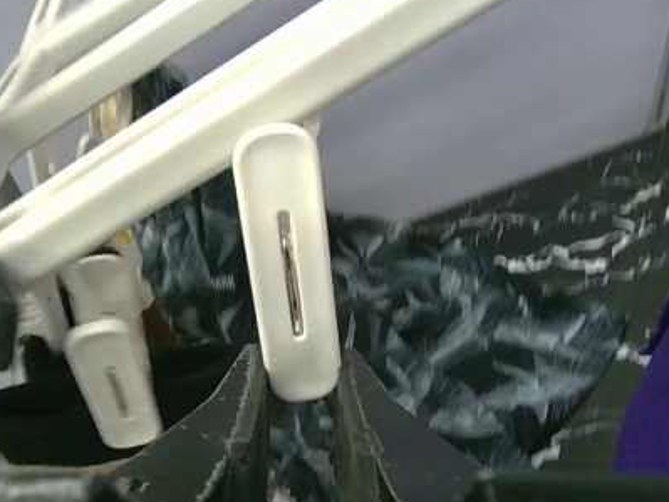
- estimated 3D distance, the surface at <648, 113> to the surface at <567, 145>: 10.9cm
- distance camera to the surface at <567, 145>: 74.6cm
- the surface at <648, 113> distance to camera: 76.8cm
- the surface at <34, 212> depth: 13.2cm
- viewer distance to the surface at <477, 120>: 70.1cm
